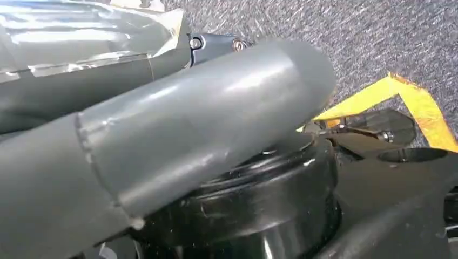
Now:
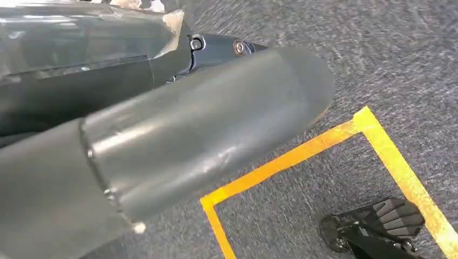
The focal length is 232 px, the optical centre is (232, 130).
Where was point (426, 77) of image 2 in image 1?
out of view
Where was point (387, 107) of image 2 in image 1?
out of view
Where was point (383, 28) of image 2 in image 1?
out of view
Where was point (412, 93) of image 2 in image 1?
out of view
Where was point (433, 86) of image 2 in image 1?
out of view
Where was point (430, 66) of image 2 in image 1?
out of view
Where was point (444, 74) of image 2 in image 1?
out of view
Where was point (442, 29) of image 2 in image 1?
out of view
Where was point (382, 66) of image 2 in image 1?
out of view
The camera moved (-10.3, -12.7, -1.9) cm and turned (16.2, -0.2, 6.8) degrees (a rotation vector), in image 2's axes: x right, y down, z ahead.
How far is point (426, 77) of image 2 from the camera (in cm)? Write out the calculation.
In image 1: out of view, so can't triangulate
Estimated depth ≈ 46.5 cm
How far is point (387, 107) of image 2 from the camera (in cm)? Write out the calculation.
In image 1: out of view, so can't triangulate
Estimated depth ≈ 50.3 cm
